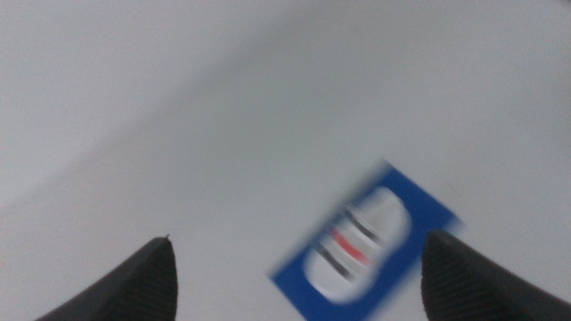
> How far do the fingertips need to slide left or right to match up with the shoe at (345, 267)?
59mm right.
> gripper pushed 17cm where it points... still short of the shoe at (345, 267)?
Yes.
